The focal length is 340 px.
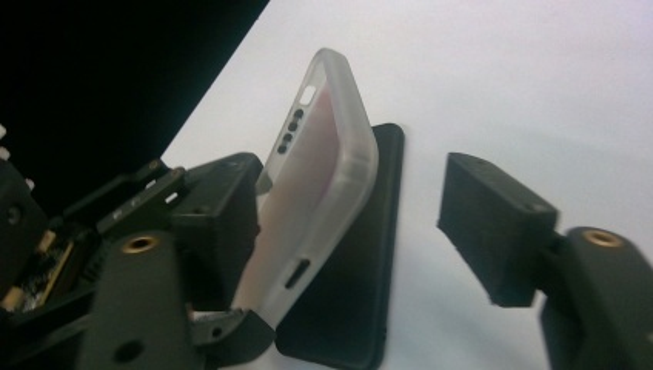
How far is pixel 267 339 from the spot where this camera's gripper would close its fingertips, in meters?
0.05

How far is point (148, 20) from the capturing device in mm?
647

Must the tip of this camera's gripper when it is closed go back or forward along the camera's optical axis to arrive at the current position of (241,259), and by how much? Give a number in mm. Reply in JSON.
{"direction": "back", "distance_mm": 21}

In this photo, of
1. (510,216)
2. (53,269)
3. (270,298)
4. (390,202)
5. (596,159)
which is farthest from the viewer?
(390,202)

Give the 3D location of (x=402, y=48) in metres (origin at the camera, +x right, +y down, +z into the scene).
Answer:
(0.066, -0.117, 0.286)

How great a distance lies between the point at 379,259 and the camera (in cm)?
20.0

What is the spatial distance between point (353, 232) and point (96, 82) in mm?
680

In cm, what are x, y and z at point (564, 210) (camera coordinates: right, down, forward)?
(11.8, 1.3, 16.5)

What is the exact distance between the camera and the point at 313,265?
0.323 ft

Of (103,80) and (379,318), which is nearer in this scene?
(379,318)

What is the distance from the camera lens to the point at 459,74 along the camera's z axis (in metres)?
0.24

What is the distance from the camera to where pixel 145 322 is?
0.173 ft

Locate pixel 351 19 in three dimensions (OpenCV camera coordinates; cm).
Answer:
(2.7, -17.4, 35.1)

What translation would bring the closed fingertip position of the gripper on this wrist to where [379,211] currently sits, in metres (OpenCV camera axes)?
(0.026, 0.011, 0.103)

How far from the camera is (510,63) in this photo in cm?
21.9

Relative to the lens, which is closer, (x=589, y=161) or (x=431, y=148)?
(x=589, y=161)

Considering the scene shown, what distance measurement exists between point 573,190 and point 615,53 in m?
0.09

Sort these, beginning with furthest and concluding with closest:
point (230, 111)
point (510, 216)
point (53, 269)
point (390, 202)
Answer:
1. point (230, 111)
2. point (390, 202)
3. point (53, 269)
4. point (510, 216)

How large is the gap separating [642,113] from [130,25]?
76.3 centimetres

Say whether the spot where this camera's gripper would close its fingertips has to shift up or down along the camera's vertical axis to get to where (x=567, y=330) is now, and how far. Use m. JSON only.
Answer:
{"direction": "down", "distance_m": 0.021}

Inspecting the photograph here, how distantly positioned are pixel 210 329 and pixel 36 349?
0.07 meters

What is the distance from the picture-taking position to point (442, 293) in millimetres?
181

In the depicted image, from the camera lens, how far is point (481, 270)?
0.282 ft

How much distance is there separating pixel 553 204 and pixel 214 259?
169 millimetres

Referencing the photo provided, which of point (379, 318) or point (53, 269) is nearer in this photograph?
point (53, 269)

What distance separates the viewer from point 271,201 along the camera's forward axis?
0.16 metres
